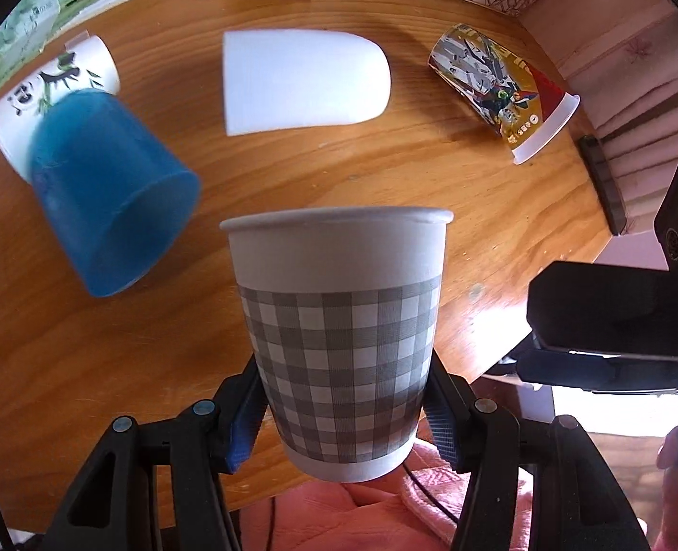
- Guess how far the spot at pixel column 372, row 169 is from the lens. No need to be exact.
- About 18 centimetres
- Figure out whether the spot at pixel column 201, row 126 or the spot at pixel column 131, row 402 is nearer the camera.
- The spot at pixel column 131, row 402
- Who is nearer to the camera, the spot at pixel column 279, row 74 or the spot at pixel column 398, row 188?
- The spot at pixel column 279, row 74
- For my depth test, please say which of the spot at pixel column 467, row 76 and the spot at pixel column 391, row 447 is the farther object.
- The spot at pixel column 467, row 76
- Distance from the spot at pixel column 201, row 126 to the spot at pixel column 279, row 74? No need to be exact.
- About 7 centimetres
